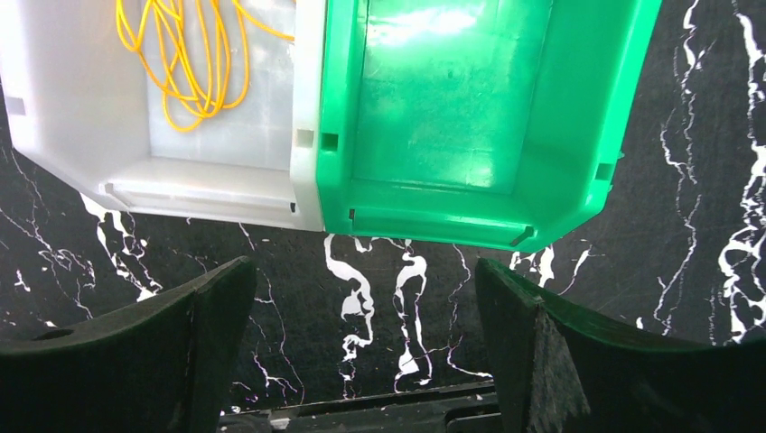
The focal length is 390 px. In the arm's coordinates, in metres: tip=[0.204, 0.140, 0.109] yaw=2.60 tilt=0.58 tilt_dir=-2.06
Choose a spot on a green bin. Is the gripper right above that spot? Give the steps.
Green bin: at (480, 87)
Spot straight below the gripper: (370, 223)
Gap right in the image ≈ 0.060 m
Gap up in the image ≈ 0.067 m
Image right, in the arm's axes = (cos(yaw), sin(yaw)) = (cos(2.60), sin(2.60)) = (-0.857, 0.516)
Image up, in the arm's axes = (-sin(yaw), cos(yaw)) = (-0.516, -0.857)
Move = gap right × image right + gap up × image up = 0.060 × (-0.857, 0.516) + 0.067 × (-0.516, -0.857) = (-0.086, -0.026) m
New position = tip + move = (0.204, 0.140) + (-0.086, -0.026) = (0.118, 0.114) m
Distance to move = √((-0.086)² + (-0.026)²) = 0.090 m
Lined up (within 0.02 m)? 0.090 ≥ 0.02, so no
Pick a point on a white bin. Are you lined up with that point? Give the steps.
White bin: at (229, 171)
Spot straight below the gripper: (370, 223)
Gap right in the image ≈ -0.083 m
Gap up in the image ≈ 0.023 m
Image right, in the arm's axes = (cos(yaw), sin(yaw)) = (cos(2.60), sin(2.60)) = (-0.857, 0.516)
Image up, in the arm's axes = (-sin(yaw), cos(yaw)) = (-0.516, -0.857)
Move = gap right × image right + gap up × image up = -0.083 × (-0.857, 0.516) + 0.023 × (-0.516, -0.857) = (0.059, -0.063) m
New position = tip + move = (0.204, 0.140) + (0.059, -0.063) = (0.263, 0.077) m
Distance to move = √(0.059² + (-0.063)²) = 0.086 m
Lined up (within 0.02 m)? 0.086 ≥ 0.02, so no
